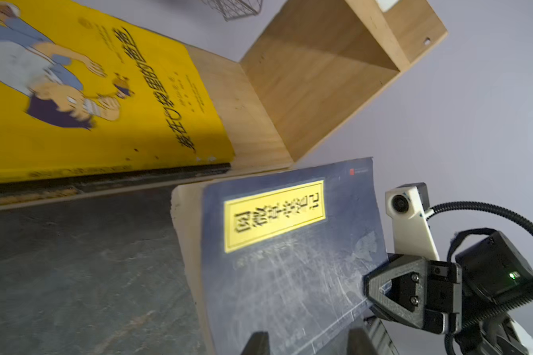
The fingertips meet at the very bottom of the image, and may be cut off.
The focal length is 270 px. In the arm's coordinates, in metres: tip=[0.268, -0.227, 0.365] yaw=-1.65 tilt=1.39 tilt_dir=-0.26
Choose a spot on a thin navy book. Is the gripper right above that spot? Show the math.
Thin navy book: pixel (289, 256)
Where the gripper would land: below the picture
Offset right in the picture ≈ 0.034 m
Offset up in the picture ≈ 0.080 m
Picture right, in the arm's axes = (cos(yaw), sin(yaw)) = (cos(-1.65), sin(-1.65)) = (-0.079, -0.997)
Picture up, in the arm's axes = (-sin(yaw), cos(yaw)) = (0.997, -0.079)
Move = offset right × picture right + offset up × picture up = 0.034 × (-0.079, -0.997) + 0.080 × (0.997, -0.079) = (0.077, -0.040) m
New position = tip + move = (0.268, -0.227) + (0.077, -0.040) = (0.345, -0.267) m
Distance to move = √(0.077² + (-0.040)²) = 0.087 m
Lined up (within 0.02 m)? 0.087 ≥ 0.02, so no
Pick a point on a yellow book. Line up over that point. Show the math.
Yellow book: pixel (41, 95)
Where the gripper would land: below the picture
Offset right in the picture ≈ -0.143 m
Offset up in the picture ≈ 0.138 m
Picture right, in the arm's axes = (cos(yaw), sin(yaw)) = (cos(-1.65), sin(-1.65)) = (-0.079, -0.997)
Picture up, in the arm's axes = (-sin(yaw), cos(yaw)) = (0.997, -0.079)
Move = offset right × picture right + offset up × picture up = -0.143 × (-0.079, -0.997) + 0.138 × (0.997, -0.079) = (0.149, 0.132) m
New position = tip + move = (0.268, -0.227) + (0.149, 0.132) = (0.417, -0.095) m
Distance to move = √(0.149² + 0.132²) = 0.199 m
Lined up before the move (within 0.02 m)? 0.199 ≥ 0.02, so no
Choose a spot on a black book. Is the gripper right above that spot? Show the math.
Black book: pixel (41, 198)
Where the gripper would land: below the picture
Offset right in the picture ≈ -0.109 m
Offset up in the picture ≈ 0.093 m
Picture right, in the arm's axes = (cos(yaw), sin(yaw)) = (cos(-1.65), sin(-1.65)) = (-0.079, -0.997)
Picture up, in the arm's axes = (-sin(yaw), cos(yaw)) = (0.997, -0.079)
Move = offset right × picture right + offset up × picture up = -0.109 × (-0.079, -0.997) + 0.093 × (0.997, -0.079) = (0.101, 0.101) m
New position = tip + move = (0.268, -0.227) + (0.101, 0.101) = (0.369, -0.126) m
Distance to move = √(0.101² + 0.101²) = 0.143 m
Lined up (within 0.02 m)? 0.143 ≥ 0.02, so no
